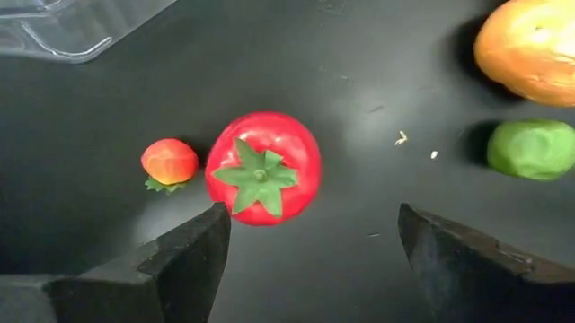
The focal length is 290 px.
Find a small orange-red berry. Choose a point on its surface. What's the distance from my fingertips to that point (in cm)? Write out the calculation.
Where the fingertips would meet: pixel (317, 215), depth ≈ 11.0 cm
Small orange-red berry: pixel (169, 161), depth ≈ 17.8 cm
Forward = object depth − fingertip depth = 17.8 − 11.0 = 6.8 cm
Right of the fingertips ≈ -8.4 cm
Down from the fingertips ≈ -2.1 cm
Distance = √(forward² + right² + down²) = √(6.8² + (-8.4)² + (-2.1)²) = 11.0 cm
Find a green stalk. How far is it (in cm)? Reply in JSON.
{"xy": [261, 168], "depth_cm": 15.3}
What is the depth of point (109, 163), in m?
0.207
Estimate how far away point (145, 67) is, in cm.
19.7
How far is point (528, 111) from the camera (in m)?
0.224
